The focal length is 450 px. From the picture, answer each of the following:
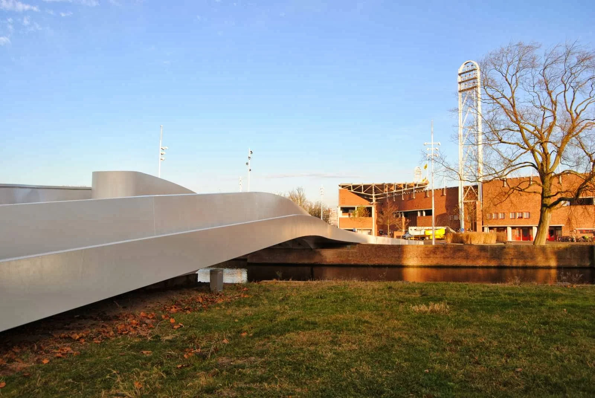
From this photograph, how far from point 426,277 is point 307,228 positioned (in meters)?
8.48

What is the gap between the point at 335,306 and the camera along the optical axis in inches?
337

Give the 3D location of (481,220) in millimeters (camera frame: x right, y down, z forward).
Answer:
(21591, 2532, 53406)

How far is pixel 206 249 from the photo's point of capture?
10133 millimetres

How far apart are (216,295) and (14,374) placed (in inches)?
242

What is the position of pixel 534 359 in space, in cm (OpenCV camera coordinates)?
(253, 172, 487)

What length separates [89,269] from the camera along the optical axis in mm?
6676

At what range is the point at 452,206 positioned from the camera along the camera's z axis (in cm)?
6112

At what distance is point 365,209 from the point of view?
75.1 meters

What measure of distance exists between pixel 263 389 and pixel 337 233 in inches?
953

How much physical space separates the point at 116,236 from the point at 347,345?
13.8ft

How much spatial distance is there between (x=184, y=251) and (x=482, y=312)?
565 cm

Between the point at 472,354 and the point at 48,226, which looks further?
the point at 48,226

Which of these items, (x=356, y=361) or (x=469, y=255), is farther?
(x=469, y=255)

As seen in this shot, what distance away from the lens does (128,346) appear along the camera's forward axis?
5.88m

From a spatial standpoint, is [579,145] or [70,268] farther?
[579,145]

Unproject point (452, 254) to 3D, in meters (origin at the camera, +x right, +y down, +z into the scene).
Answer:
(10.33, 3.73, 30.41)

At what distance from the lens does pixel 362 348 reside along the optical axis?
5.43 m

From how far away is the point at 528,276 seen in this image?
25.3 m

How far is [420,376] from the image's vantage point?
4391mm

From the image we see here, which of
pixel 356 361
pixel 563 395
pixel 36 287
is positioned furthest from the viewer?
pixel 36 287

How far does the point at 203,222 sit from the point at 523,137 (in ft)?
71.6

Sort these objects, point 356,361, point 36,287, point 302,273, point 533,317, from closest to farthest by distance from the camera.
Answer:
point 356,361, point 36,287, point 533,317, point 302,273
